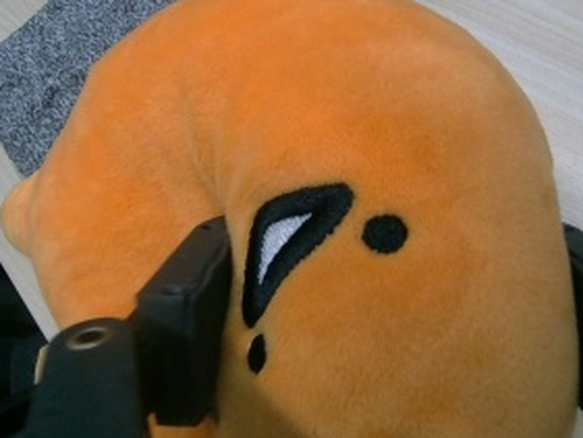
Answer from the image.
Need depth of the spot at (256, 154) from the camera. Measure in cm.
It's roughly 8.2 cm from the lens.
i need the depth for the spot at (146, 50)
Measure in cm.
Approximately 10.8 cm.
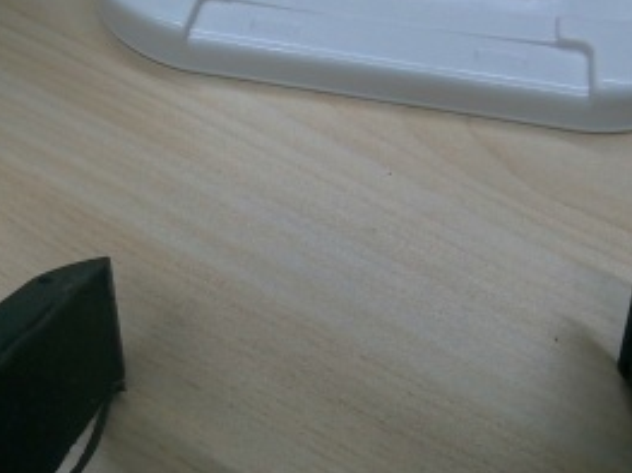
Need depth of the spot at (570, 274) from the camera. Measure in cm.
It's roughly 10.5 cm from the lens.
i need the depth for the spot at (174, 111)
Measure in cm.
Approximately 12.7 cm.
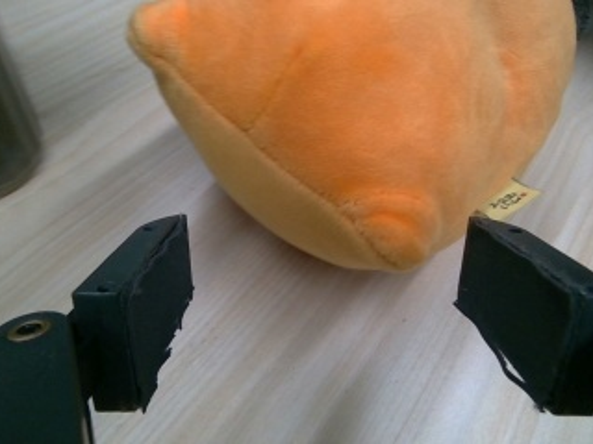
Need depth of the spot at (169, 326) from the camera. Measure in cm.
It's roughly 8.4 cm from the lens.
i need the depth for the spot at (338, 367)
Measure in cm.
Approximately 14.0 cm.
